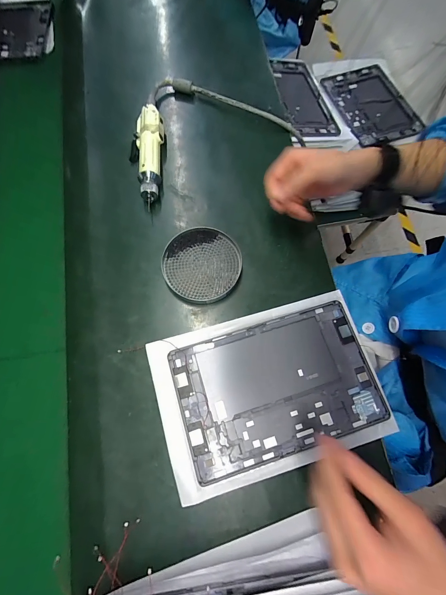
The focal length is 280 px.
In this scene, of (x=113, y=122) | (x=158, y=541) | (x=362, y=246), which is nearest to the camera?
(x=158, y=541)

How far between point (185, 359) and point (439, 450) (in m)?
0.412

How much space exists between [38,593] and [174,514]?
6.01 inches

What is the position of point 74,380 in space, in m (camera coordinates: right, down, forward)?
(-0.197, 0.110, 0.367)

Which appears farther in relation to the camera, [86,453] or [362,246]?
[362,246]

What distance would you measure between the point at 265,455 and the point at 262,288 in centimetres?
22.1

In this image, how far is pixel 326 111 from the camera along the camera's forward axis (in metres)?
0.658

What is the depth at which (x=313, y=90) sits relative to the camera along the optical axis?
68.9 centimetres

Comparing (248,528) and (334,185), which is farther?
(334,185)

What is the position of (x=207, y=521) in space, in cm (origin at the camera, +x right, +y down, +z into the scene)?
(-1.8, 26.3, 32.0)

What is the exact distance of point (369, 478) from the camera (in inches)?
8.46

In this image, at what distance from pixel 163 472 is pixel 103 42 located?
0.728 metres

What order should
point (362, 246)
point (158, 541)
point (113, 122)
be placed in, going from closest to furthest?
point (158, 541), point (113, 122), point (362, 246)

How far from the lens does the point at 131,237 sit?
427 mm

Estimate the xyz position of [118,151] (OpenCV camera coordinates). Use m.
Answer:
(-0.182, -0.255, 0.488)

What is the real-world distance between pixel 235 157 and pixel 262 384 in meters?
0.377

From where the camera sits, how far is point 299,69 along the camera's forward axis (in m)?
0.708

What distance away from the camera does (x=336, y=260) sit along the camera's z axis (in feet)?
3.892

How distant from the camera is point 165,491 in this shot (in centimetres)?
32.8

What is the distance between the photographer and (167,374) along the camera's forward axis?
36.5cm

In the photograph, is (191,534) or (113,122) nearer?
(191,534)

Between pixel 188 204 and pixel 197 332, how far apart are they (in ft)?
0.703

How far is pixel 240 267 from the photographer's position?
0.412 metres
